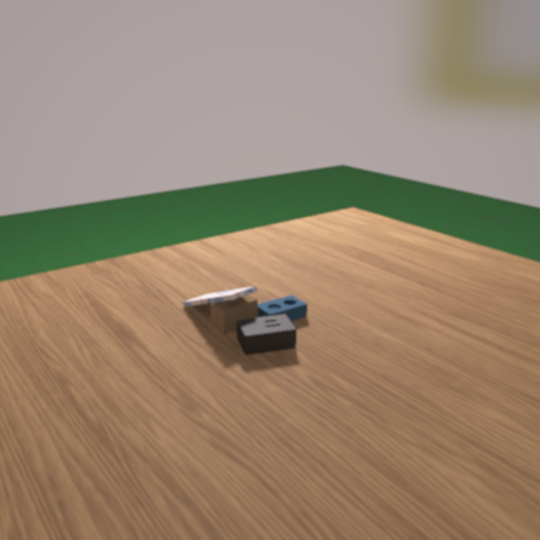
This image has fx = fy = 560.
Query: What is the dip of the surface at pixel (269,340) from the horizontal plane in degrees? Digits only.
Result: 90
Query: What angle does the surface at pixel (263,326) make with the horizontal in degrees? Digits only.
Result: 1
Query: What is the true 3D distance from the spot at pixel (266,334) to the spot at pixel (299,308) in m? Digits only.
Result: 0.12
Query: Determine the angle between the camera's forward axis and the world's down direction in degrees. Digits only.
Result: 69
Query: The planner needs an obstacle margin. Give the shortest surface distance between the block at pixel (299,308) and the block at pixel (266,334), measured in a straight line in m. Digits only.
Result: 0.02
